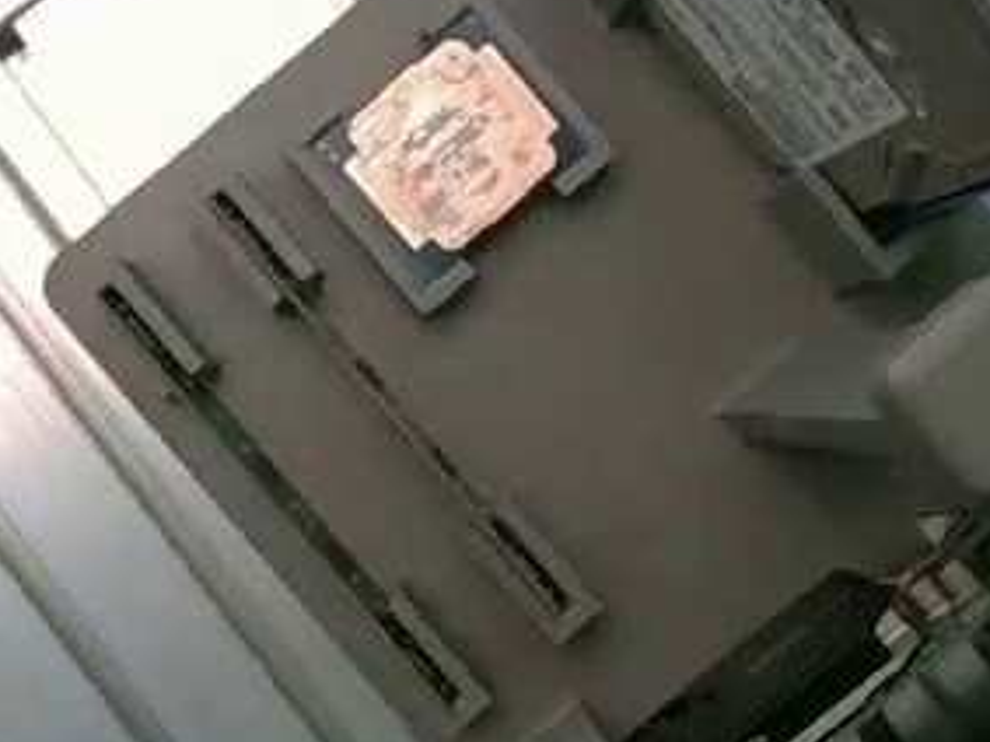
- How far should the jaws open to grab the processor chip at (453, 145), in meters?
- It measures about 0.049 meters.
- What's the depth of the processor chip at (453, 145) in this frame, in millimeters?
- The camera is 349 millimeters from the processor chip at (453, 145).
